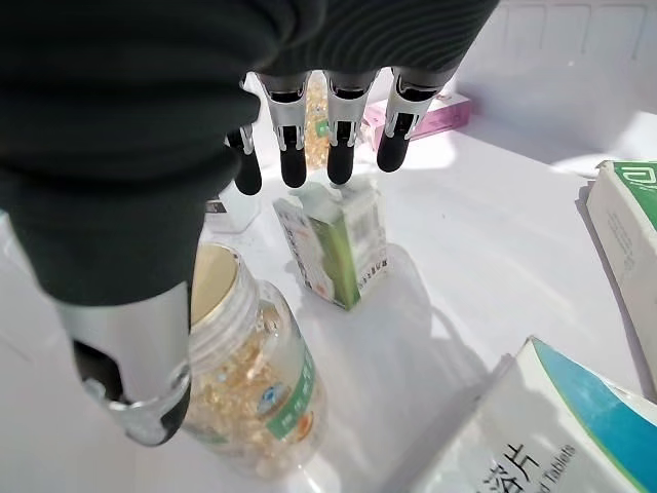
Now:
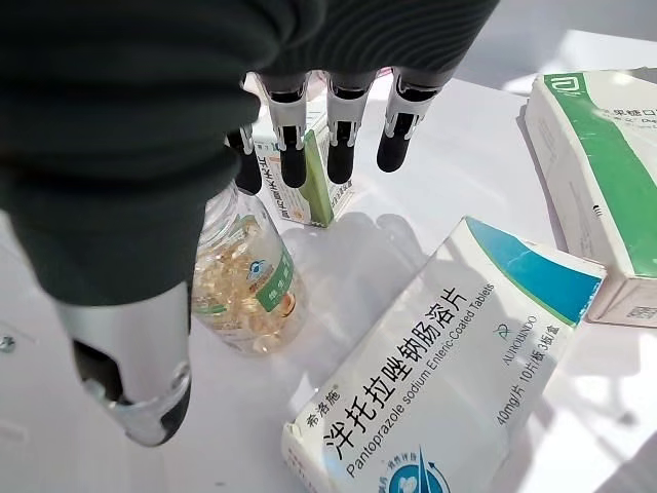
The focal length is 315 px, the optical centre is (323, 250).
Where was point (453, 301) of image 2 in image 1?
[521, 465]
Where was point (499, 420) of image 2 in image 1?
out of view
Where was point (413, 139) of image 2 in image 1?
[456, 215]
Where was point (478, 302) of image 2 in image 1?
[555, 472]
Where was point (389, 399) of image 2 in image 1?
out of view
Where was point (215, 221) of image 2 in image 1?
[227, 336]
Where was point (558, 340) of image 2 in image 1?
out of view
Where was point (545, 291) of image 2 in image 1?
[645, 468]
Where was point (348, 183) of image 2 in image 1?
[383, 262]
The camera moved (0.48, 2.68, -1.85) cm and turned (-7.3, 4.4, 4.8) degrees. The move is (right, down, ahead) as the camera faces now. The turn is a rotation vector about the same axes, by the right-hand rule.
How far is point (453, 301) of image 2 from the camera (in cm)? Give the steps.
Match in image 1: (521, 465)
Lens distortion: small
With the camera's turn undone = (521, 465) rotated by (7.3, -4.4, -4.8) degrees = (490, 389)
Disparity in y = 389 − 301 = 88 px
Pixels from centre = 389 − 250 = 139 px
Depth = (focal length × move down − pixels from centre × move ahead) ÷ disparity = (315 × 2.68 − 139 × (-1.85)) ÷ 88 = (844.2 − (-257.15)) ÷ 88 = 1101.35 ÷ 88 = 12.5 cm
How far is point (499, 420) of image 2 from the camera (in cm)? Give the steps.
Match in image 1: out of view, so can't triangulate
Depth ≈ 9.8 cm
